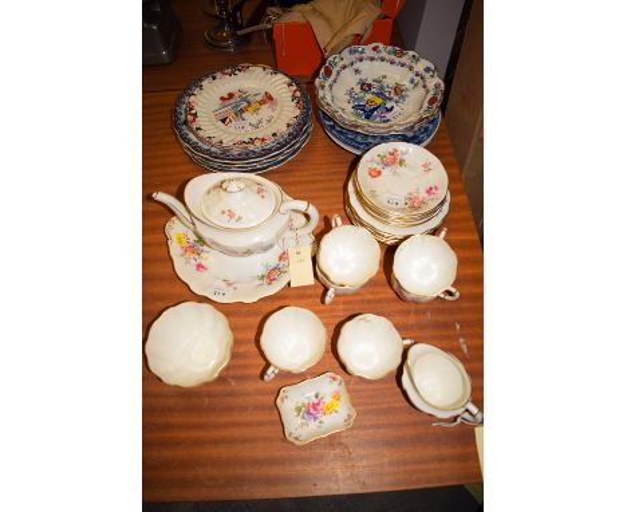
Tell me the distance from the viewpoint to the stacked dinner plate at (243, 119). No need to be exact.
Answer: 100 centimeters
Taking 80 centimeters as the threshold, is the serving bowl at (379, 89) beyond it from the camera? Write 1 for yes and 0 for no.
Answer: 1
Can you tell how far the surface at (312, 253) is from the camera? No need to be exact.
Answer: 85 centimeters
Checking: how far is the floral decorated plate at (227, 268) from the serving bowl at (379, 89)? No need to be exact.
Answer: 49 centimeters
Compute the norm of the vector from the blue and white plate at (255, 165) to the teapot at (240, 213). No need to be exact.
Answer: 22 centimeters
